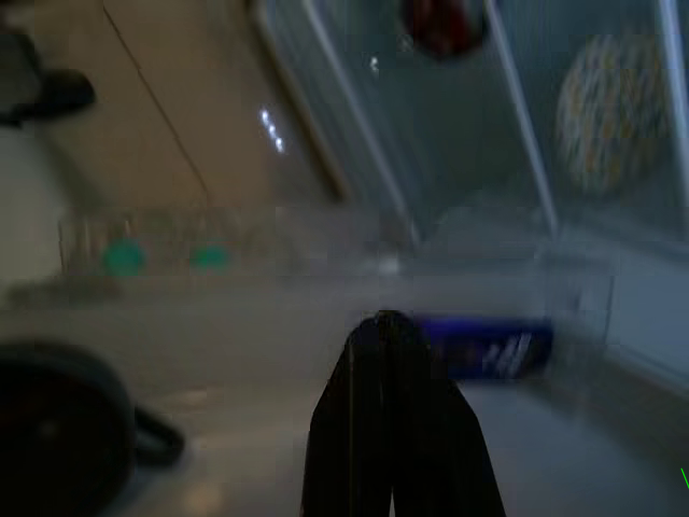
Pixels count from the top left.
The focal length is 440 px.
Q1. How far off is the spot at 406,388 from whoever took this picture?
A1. 3.0 in

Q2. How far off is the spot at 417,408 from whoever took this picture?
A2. 2.8 in

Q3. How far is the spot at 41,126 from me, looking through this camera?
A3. 31.6 in

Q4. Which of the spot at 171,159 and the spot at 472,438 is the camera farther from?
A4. the spot at 171,159

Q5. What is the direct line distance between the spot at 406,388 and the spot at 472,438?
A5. 0.5 in

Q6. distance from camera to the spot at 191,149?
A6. 33.7 in

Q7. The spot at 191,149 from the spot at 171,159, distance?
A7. 1.7 in

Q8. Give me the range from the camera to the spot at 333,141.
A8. 32.1 in

